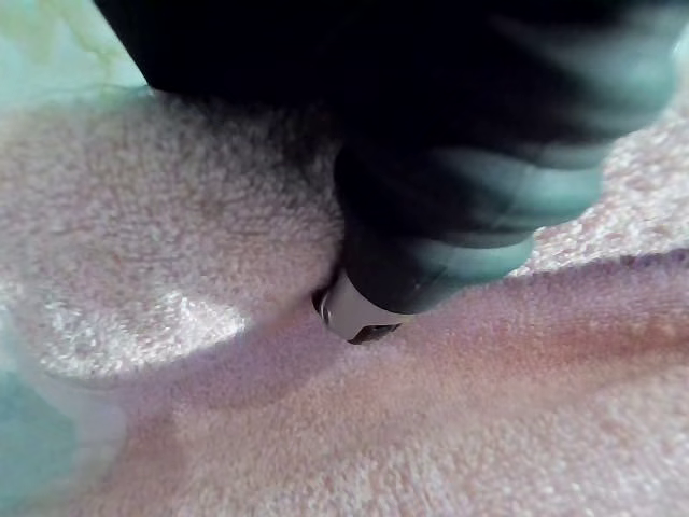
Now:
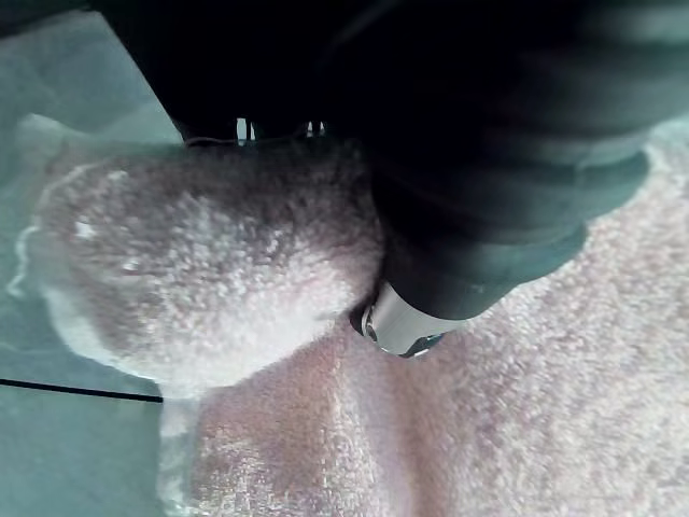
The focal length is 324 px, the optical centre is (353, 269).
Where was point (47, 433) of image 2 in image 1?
out of view
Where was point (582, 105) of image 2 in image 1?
on the gripper
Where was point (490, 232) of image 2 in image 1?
on the gripper
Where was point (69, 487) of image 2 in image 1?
out of view
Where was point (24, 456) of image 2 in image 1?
out of view
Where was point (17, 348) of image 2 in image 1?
out of view
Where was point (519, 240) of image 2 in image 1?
on the gripper
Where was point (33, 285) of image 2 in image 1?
out of view
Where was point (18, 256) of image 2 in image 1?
out of view
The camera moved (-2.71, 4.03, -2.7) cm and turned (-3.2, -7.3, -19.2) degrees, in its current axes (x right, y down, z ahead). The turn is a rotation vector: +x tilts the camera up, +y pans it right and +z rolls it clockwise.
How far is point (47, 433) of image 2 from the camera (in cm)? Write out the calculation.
Same point in image 1: out of view, so can't triangulate
Estimated depth ≈ 22.7 cm
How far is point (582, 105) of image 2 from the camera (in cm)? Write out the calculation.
Same point in image 1: it moves with the camera, so can't triangulate
Estimated depth ≈ 4.6 cm
